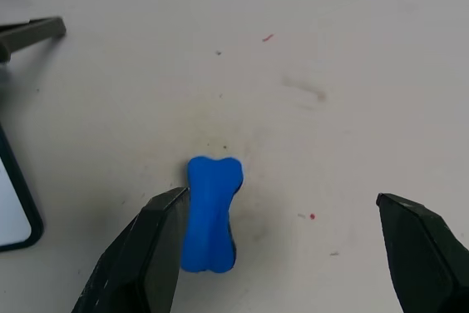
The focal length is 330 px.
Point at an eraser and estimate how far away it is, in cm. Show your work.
Position in the image: (211, 215)
Edge pixels: (208, 270), (216, 159)
Size in pixels = √((216 − 208)² + (270 − 159)²) = 111 px
True size ≈ 6.2 cm
Distance from the camera = focal length × true size / size in pixels = 330 × 6.2 / 111 = 18.4 cm
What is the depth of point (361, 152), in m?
0.206
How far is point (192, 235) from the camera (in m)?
0.174
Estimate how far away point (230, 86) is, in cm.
22.6
